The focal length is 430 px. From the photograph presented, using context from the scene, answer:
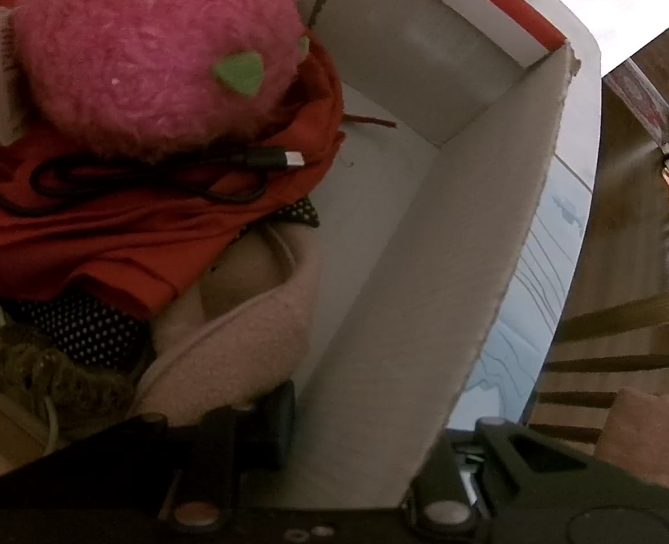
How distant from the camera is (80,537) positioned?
0.045 metres

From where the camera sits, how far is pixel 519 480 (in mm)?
67

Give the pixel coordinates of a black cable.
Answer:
(162, 175)

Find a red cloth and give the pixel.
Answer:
(105, 244)

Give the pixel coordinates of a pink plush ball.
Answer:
[151,32]

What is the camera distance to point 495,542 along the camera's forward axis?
0.161ft

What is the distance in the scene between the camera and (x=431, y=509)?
59mm

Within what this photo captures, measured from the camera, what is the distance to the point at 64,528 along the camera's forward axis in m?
0.047

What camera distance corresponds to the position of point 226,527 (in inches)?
2.11

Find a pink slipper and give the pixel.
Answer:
(242, 347)

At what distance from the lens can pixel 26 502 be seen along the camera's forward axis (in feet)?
0.168

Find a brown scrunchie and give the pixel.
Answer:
(25, 370)
